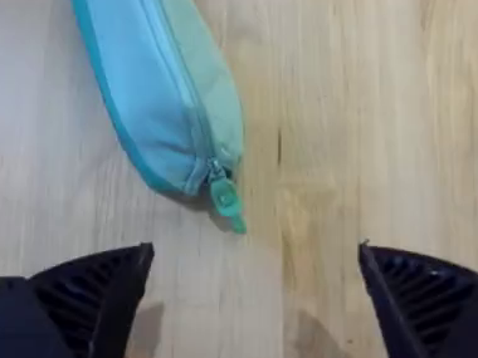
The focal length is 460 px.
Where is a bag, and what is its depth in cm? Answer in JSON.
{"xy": [164, 77], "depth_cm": 26.7}
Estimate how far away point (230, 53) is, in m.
0.38
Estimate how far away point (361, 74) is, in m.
0.40
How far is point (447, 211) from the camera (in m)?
0.38
